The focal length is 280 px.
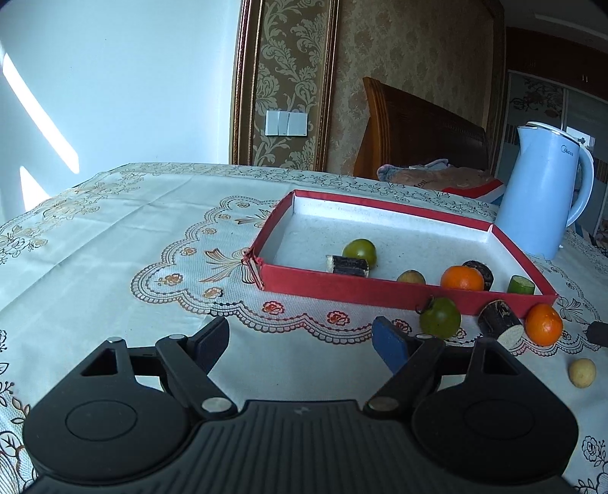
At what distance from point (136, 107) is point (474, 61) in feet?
8.134

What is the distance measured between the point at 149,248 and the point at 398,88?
1483 millimetres

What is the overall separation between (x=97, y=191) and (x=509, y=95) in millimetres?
4050

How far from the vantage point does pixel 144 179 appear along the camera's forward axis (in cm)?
52.5

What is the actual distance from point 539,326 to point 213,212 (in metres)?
0.417

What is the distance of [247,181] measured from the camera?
1.735ft

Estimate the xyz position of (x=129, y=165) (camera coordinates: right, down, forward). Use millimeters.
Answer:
(-469, -238, 649)

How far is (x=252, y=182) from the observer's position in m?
0.531

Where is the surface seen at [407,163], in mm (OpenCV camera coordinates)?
(541, -453, 1331)

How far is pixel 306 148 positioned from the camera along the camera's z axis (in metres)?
1.045

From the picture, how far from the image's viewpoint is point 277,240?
1.025 ft

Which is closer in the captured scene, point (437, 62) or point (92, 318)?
point (92, 318)

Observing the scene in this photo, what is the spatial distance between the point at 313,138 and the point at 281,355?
1.004 m

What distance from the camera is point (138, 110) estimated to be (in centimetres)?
68.4

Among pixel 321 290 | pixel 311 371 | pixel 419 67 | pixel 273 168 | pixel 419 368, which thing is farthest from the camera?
pixel 419 67

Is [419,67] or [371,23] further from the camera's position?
[419,67]

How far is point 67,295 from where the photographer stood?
196 mm

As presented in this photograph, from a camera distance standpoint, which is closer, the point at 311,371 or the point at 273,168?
the point at 311,371

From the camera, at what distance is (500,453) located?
3.5 cm

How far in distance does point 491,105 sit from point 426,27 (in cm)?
141.7

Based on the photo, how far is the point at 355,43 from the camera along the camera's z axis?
997 millimetres

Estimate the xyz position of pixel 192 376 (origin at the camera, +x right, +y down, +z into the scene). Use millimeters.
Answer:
(-31, 35, 71)

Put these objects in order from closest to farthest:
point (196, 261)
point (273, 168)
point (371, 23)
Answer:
point (196, 261) → point (273, 168) → point (371, 23)
